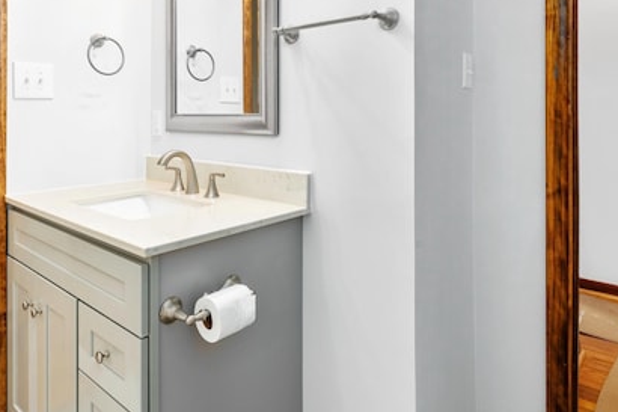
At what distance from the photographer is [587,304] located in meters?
2.69

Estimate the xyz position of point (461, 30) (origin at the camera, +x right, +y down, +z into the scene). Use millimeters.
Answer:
(472, -542, 1397)

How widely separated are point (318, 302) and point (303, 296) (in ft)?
0.18

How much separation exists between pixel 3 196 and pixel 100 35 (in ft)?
2.32

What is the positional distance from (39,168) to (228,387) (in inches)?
42.2

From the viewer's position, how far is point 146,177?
198 cm

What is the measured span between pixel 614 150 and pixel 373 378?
2146mm

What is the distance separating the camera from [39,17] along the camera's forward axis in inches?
61.9

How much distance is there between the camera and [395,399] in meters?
1.26

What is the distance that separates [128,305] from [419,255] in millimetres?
713

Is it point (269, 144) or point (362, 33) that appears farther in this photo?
point (269, 144)

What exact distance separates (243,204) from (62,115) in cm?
84

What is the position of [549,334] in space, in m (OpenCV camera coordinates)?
(0.70, 0.37, 1.41)

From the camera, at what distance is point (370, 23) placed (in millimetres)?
1197

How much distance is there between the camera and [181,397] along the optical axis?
1.10 metres

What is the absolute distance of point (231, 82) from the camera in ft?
5.26

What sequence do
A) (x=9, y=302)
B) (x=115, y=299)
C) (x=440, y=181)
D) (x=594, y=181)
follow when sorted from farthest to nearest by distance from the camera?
(x=594, y=181), (x=9, y=302), (x=440, y=181), (x=115, y=299)

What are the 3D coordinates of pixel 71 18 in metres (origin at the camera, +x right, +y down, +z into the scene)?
(-0.90, -0.71, 1.66)

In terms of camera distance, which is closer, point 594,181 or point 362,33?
point 362,33

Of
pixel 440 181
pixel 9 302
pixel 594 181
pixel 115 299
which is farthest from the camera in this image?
pixel 594 181

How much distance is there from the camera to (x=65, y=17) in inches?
64.6

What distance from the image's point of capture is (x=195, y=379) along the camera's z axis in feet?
3.71
